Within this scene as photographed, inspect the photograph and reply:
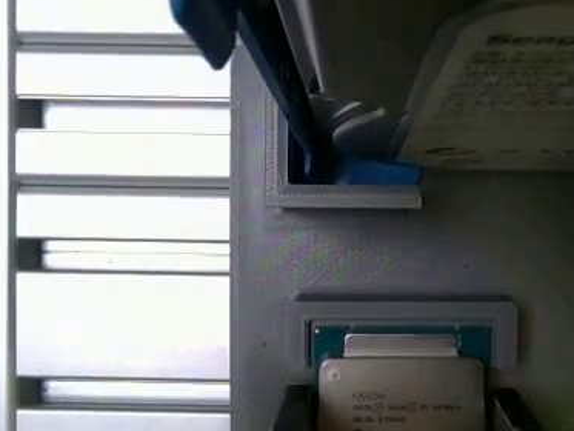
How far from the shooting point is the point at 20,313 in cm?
17.8

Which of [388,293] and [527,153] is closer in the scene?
[527,153]

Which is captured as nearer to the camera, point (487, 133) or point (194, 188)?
point (487, 133)

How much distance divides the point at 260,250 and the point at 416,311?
44 mm

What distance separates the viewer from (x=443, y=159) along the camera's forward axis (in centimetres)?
13.4

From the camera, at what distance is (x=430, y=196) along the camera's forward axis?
159 millimetres

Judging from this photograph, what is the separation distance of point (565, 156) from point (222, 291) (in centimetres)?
9.6

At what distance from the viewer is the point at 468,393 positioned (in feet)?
0.47

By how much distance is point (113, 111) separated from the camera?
0.18 metres

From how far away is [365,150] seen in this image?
0.12m

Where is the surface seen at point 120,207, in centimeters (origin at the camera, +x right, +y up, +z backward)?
(-4.6, 0.2, -17.5)

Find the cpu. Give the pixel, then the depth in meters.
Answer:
(402, 428), 0.145 meters

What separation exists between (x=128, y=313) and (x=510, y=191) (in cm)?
11.0

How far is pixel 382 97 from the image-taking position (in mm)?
74

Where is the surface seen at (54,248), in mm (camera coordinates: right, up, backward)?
(-65, -9, -178)

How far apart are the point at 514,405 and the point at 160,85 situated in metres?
0.12

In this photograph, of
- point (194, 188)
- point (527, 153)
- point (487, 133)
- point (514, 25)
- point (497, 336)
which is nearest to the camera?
point (514, 25)

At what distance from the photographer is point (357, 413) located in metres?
0.15
